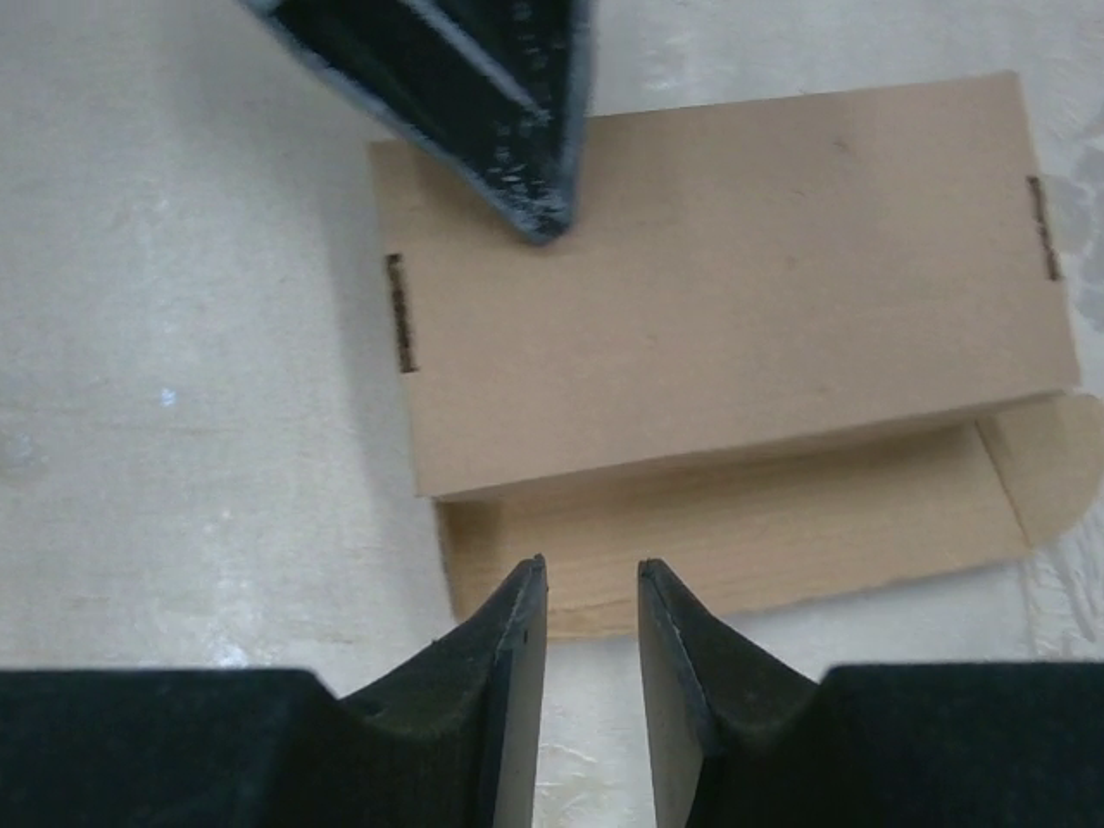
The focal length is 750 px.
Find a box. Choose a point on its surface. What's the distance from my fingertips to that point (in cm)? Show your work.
Where the fingertips would meet: pixel (591, 606), depth ≈ 14.6 cm
Box: pixel (739, 387), depth ≈ 19.2 cm
Forward = object depth - fingertip depth = 19.2 - 14.6 = 4.6 cm
Right of the fingertips ≈ 3.7 cm
Down from the fingertips ≈ -4.5 cm
Distance = √(forward² + right² + down²) = √(4.6² + 3.7² + (-4.5)²) = 7.4 cm
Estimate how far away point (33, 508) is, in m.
0.217
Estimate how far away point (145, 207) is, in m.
0.228
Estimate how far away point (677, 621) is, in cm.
10.5
